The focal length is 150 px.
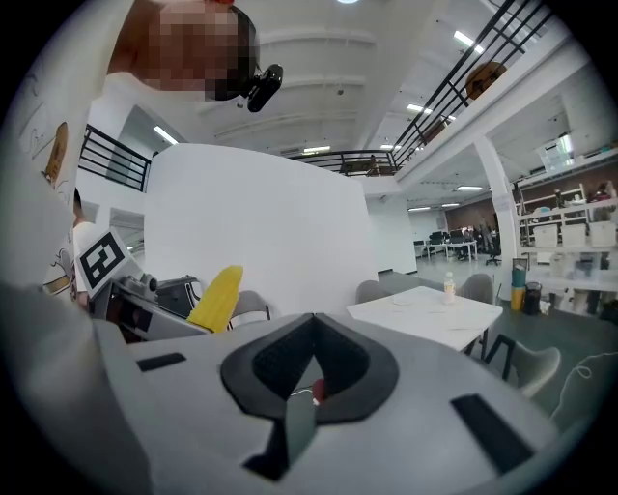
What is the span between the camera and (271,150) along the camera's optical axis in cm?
598.2

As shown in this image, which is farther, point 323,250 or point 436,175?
point 436,175

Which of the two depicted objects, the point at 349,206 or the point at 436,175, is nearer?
the point at 349,206

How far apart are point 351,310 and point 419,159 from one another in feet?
10.96

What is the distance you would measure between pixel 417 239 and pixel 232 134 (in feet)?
28.57

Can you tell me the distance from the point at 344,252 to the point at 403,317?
1.21 m

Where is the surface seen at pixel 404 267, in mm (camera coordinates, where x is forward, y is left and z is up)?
(4629, -3261, -895)

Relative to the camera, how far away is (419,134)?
2360mm

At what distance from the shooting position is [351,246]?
1883 mm

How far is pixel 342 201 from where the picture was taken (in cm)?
190.8

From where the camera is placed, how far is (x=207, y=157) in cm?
178.9

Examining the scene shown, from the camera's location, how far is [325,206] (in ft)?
6.17

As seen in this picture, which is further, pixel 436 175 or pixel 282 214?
pixel 436 175

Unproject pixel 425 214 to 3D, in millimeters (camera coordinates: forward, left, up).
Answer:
(5501, -5064, 1250)

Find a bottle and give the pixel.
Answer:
[450,286]

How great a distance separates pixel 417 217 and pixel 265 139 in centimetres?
731.1

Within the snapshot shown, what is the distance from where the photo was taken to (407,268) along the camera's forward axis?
462.1 cm

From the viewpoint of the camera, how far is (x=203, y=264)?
5.656 ft
